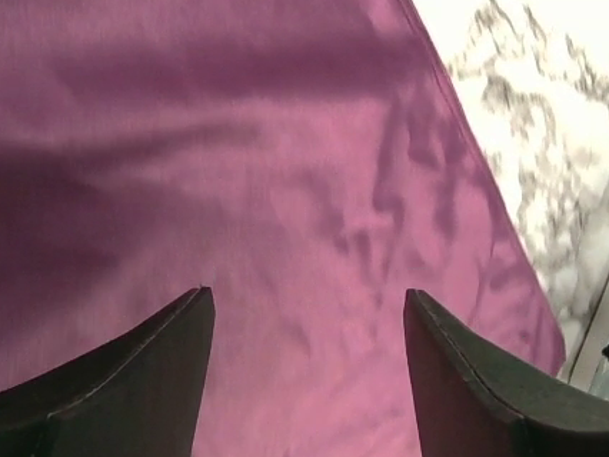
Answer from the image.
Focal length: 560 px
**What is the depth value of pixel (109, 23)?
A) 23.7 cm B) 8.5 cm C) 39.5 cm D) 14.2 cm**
D) 14.2 cm

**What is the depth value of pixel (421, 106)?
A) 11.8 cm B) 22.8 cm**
B) 22.8 cm

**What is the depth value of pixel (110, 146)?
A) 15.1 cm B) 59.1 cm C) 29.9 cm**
A) 15.1 cm

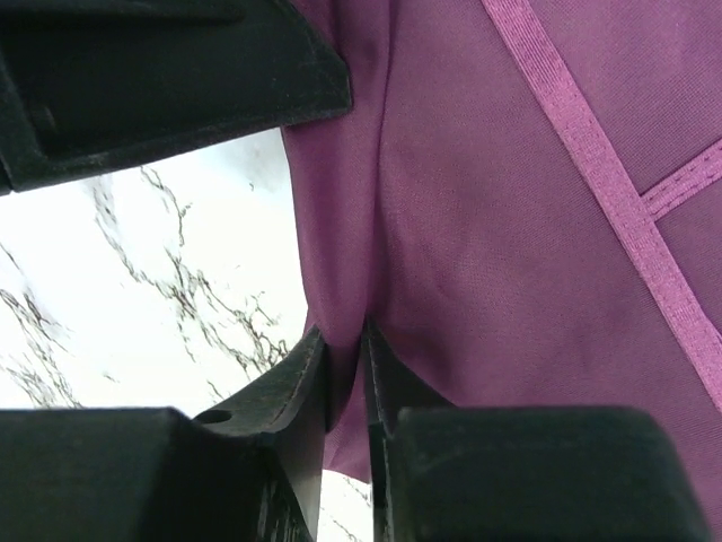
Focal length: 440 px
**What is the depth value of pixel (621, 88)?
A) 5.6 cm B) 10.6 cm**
B) 10.6 cm

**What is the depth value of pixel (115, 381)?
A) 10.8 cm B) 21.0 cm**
B) 21.0 cm

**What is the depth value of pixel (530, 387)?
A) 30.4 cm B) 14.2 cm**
B) 14.2 cm

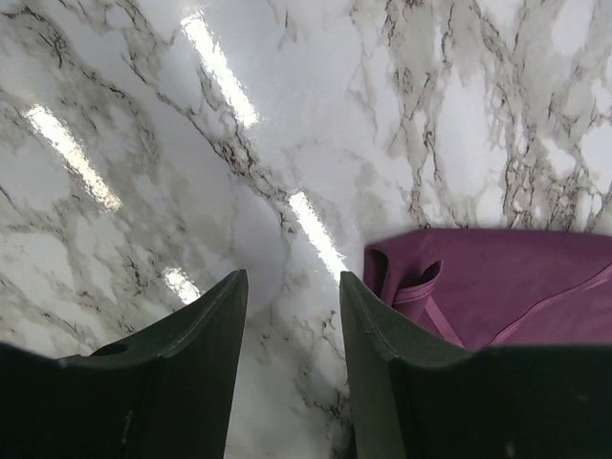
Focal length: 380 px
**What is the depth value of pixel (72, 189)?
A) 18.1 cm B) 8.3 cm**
A) 18.1 cm

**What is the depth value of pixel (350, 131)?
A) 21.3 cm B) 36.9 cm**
A) 21.3 cm

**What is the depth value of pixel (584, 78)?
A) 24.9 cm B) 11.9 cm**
A) 24.9 cm

